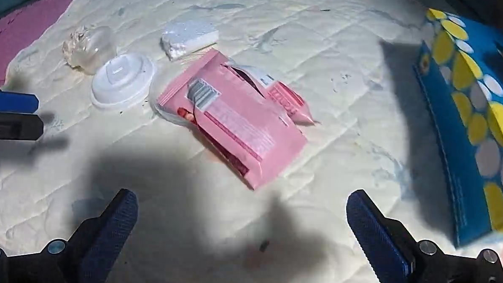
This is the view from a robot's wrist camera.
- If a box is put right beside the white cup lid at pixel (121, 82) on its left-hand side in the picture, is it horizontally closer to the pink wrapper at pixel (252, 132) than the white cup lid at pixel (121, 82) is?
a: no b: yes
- a
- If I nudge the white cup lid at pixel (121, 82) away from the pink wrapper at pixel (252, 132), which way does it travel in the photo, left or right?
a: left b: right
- a
